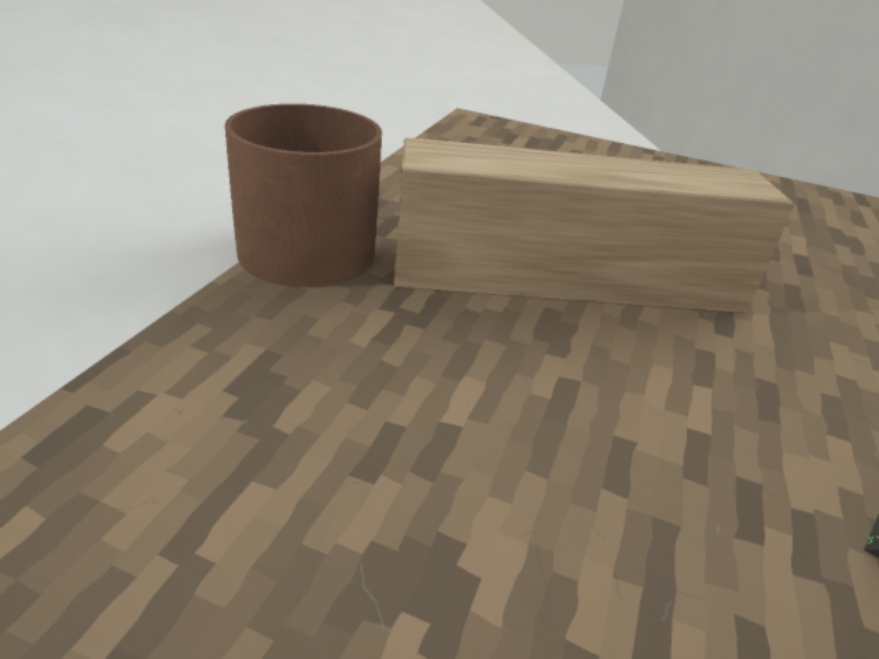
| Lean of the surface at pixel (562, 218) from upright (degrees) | 0 degrees |
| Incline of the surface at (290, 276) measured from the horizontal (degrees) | 89 degrees |
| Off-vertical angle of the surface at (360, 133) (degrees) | 0 degrees |
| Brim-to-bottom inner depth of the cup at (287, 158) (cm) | 6 cm |
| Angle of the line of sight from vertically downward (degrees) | 56 degrees |
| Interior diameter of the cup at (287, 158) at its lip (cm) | 7 cm |
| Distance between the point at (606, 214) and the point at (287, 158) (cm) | 15 cm |
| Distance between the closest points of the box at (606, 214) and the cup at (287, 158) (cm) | 1 cm |
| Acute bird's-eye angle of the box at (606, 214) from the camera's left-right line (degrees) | 1 degree |
